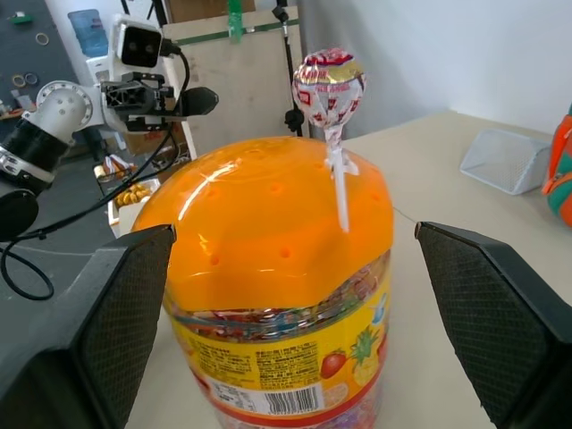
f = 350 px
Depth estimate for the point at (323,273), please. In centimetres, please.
15.0 centimeters
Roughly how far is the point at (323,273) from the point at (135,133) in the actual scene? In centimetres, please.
32.8 centimeters
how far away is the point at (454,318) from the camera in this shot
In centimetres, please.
8.2 centimeters
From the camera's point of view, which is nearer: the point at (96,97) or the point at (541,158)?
the point at (96,97)
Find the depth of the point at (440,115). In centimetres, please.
86.9 centimeters
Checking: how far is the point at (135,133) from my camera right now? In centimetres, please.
39.6 centimeters
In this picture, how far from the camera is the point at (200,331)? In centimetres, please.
16.8 centimeters
